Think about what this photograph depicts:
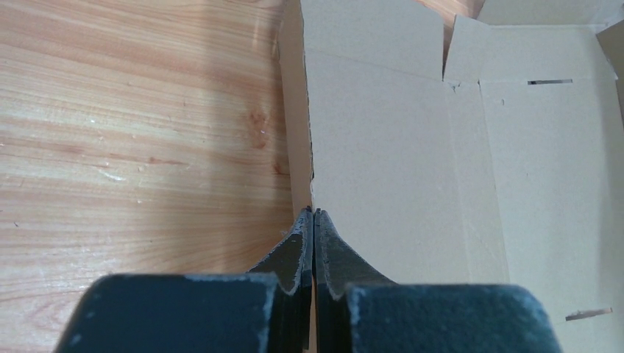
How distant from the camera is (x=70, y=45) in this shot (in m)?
0.169

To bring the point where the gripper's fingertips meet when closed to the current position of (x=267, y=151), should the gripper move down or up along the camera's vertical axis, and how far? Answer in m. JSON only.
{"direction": "up", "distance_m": 0.036}

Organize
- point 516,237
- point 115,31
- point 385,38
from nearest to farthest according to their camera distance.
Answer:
point 115,31, point 385,38, point 516,237

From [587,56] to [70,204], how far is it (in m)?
0.481

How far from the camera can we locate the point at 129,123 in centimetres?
17.8

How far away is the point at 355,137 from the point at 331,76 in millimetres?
50

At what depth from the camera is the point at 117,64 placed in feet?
0.585

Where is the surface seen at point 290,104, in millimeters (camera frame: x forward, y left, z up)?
(207, 18, 49)

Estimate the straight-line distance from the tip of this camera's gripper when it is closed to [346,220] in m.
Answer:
0.084

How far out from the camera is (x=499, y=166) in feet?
0.968

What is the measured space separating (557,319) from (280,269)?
0.321m

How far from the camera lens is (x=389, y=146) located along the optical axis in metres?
0.255

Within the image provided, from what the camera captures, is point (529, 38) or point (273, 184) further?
point (529, 38)

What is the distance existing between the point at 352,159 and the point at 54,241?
0.598ft

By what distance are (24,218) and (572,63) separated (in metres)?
0.474

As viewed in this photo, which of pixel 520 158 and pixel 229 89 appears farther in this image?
pixel 520 158

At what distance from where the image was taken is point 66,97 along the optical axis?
0.542ft

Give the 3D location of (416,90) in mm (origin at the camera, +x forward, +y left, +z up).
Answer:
(276, -86, 78)

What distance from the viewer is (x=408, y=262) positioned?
24.8 cm

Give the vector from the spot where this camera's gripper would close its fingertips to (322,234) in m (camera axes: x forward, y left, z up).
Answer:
(-0.040, -0.003, -0.002)

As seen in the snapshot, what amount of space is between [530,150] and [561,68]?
10.4 centimetres

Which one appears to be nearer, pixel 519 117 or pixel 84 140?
pixel 84 140

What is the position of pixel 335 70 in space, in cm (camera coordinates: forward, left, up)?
(24.2, -1.4, 8.3)

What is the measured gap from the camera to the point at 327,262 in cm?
8.7

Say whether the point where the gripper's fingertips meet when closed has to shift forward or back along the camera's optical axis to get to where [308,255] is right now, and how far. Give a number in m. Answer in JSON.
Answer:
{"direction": "back", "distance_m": 0.056}

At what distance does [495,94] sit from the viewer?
306 millimetres

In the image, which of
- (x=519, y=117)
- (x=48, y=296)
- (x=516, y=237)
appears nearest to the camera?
(x=48, y=296)
